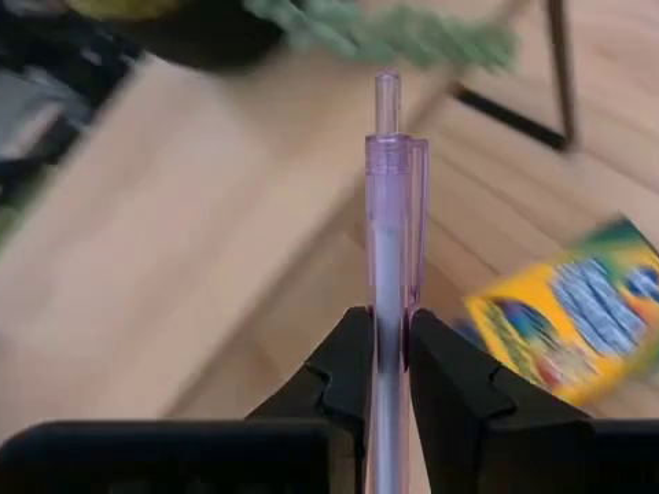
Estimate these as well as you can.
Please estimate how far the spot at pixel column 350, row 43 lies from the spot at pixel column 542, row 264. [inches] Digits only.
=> 6.9
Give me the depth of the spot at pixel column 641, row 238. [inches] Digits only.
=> 8.8
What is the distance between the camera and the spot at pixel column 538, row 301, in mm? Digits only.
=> 236
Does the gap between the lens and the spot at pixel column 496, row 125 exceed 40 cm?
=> no
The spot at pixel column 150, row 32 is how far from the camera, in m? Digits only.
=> 0.195
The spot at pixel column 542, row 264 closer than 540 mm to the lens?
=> yes
